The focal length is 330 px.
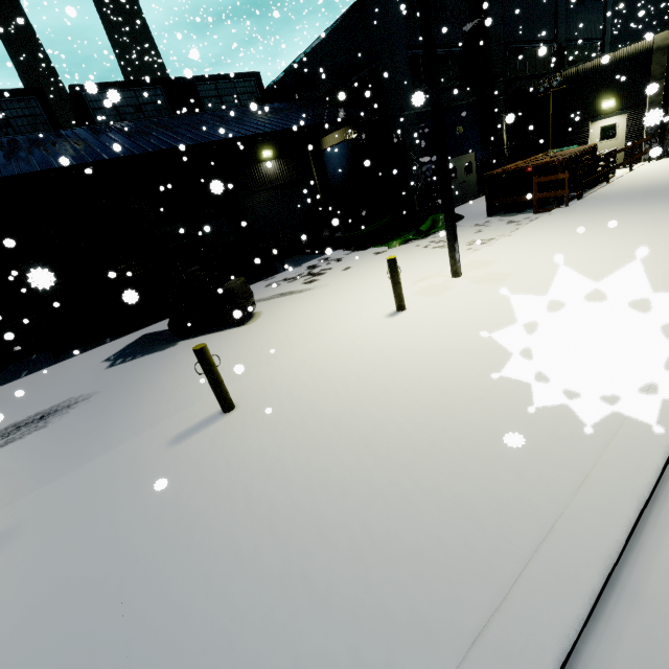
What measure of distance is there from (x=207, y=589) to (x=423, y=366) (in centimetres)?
365

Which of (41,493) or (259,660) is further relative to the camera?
(41,493)

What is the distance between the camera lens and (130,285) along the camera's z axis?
12789mm

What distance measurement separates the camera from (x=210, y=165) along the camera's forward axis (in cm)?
1844

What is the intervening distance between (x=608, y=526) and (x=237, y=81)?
27.0 meters

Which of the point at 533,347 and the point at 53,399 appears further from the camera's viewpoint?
the point at 53,399

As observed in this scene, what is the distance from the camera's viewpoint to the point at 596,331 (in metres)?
0.28

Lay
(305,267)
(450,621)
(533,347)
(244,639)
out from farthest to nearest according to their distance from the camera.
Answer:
1. (305,267)
2. (244,639)
3. (450,621)
4. (533,347)

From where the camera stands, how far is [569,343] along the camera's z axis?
29 centimetres

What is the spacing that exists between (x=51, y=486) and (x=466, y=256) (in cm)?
1062

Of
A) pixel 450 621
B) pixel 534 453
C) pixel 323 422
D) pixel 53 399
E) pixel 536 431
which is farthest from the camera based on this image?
pixel 53 399

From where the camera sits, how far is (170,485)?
4086mm

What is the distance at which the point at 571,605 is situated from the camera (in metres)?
2.09

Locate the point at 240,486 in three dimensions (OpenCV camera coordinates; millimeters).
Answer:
(-1053, 1712, 3766)

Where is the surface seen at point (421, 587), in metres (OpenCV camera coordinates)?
(0.63, 1.83, 2.41)

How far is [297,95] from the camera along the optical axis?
69.5ft

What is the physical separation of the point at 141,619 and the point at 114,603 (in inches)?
15.2

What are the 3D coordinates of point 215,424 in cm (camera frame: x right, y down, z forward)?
(-179, 137, 506)

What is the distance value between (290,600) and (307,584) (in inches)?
6.4

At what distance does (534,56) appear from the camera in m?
21.9

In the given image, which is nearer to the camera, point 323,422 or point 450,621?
point 450,621

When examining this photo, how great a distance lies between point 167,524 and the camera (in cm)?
355

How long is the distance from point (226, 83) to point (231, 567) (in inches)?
1023
